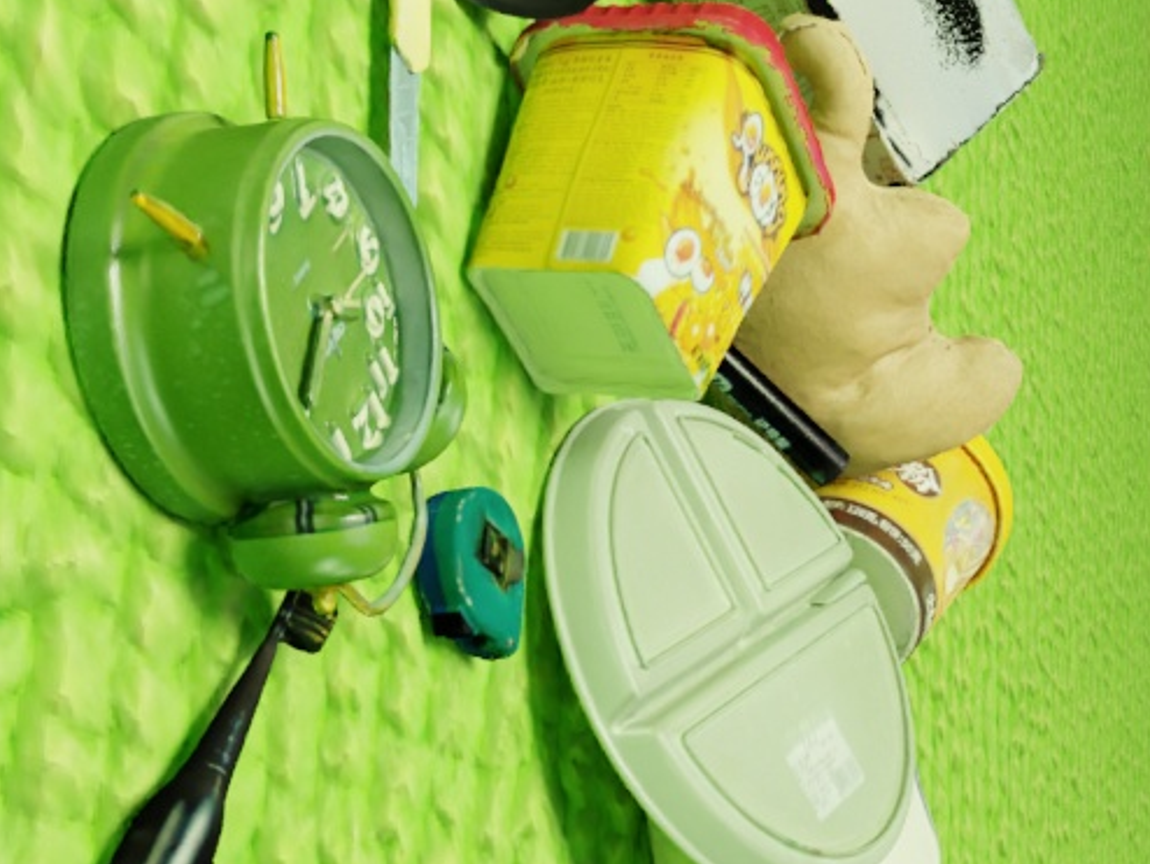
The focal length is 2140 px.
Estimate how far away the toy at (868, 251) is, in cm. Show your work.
Edges: (783, 23), (1020, 389)
Physical size ≈ 19.4 cm
Size in the image = sqrt((1020 - 783)^2 + (389 - 23)^2) = 436 px
Distance from the camera = focal length * physical size / size in the image = 2140 * 19.4 / 436 = 95.2 cm
